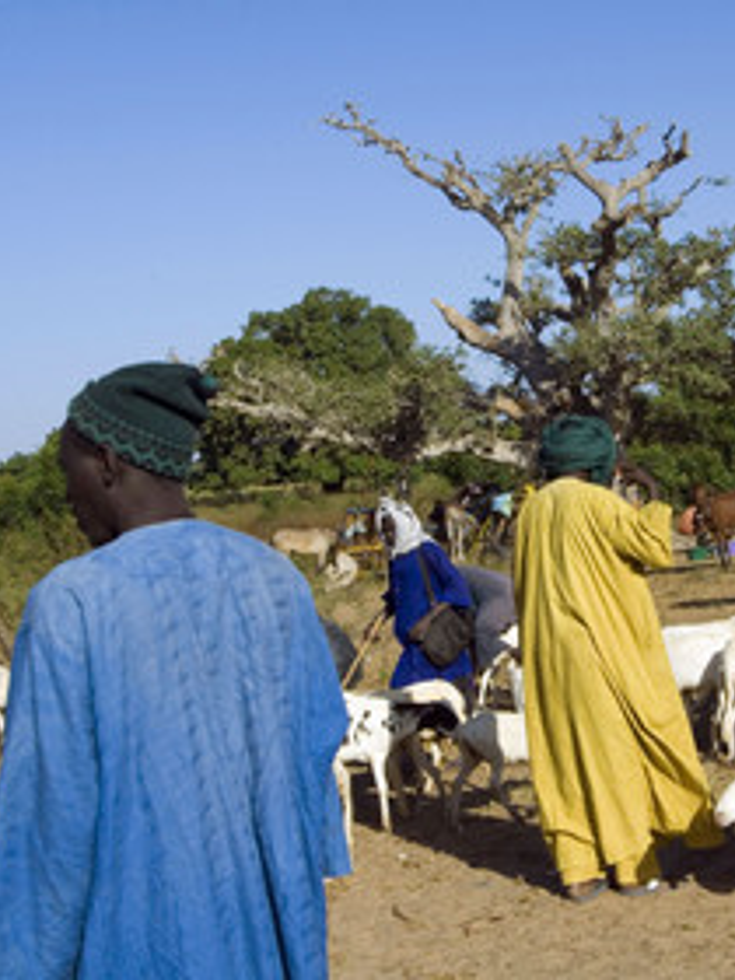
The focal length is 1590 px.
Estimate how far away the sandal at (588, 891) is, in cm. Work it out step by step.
Edge pixels: (564, 894), (607, 885)
Actual span ≈ 17.1 cm
Apparent span = √((607 - 564)² + (894 - 885)²) = 44 px
Distance from the camera = focal length × actual span / apparent span = 1590 × 17.1 / 44 = 617.9 cm
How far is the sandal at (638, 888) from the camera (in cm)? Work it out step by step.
Edge pixels: (620, 892), (664, 883)
Actual span ≈ 17.2 cm
Apparent span = √((664 - 620)² + (892 - 883)²) = 45 px
Distance from the camera = focal length × actual span / apparent span = 1590 × 17.2 / 45 = 607.7 cm
